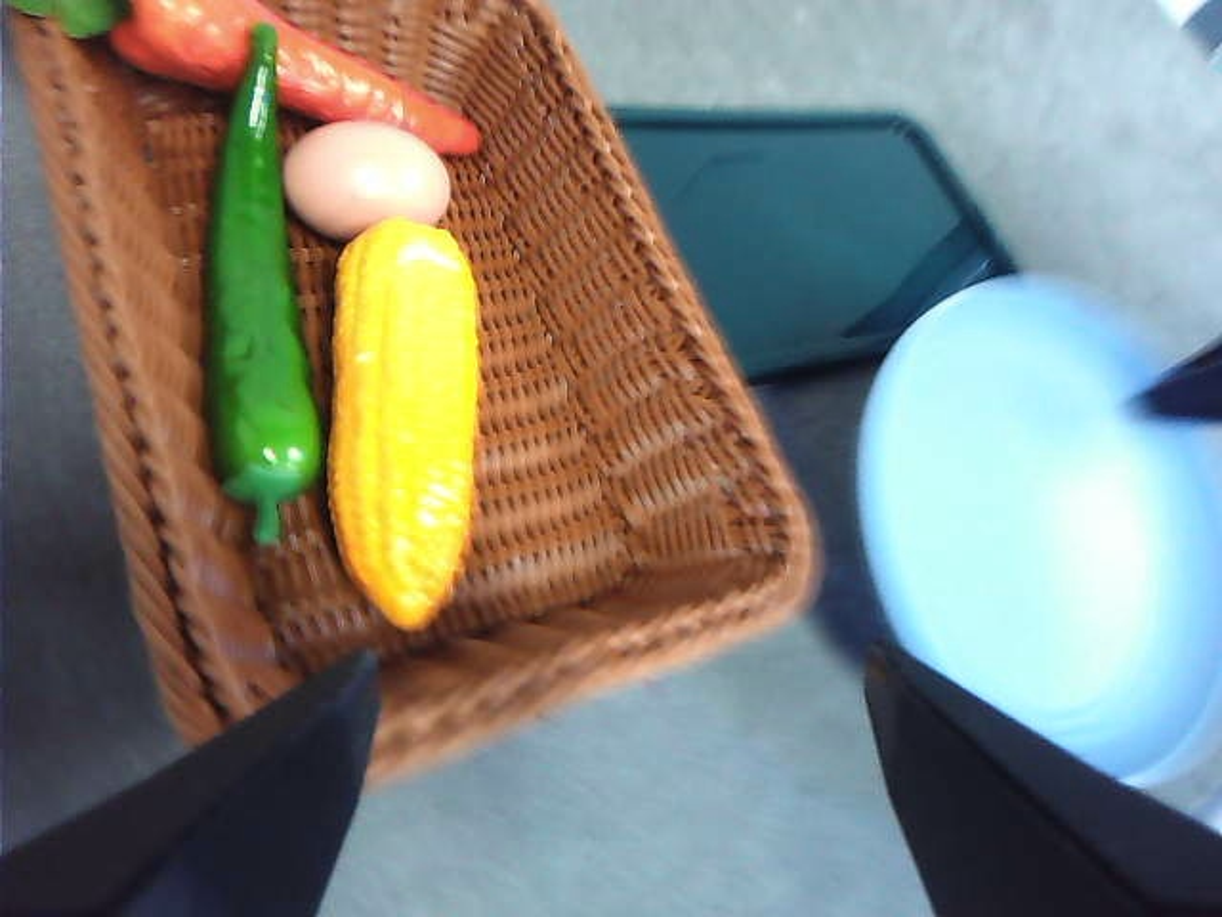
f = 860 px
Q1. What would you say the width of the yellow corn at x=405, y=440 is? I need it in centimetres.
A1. 4.4 centimetres.

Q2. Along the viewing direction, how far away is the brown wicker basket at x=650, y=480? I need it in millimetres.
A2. 326 millimetres.

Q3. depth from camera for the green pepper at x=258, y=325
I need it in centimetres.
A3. 27.5 centimetres.

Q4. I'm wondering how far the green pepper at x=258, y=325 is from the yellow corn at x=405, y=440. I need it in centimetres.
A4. 6.4 centimetres.

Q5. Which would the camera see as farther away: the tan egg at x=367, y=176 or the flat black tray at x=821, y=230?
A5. The flat black tray.

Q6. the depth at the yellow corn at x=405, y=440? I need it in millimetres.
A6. 260 millimetres.

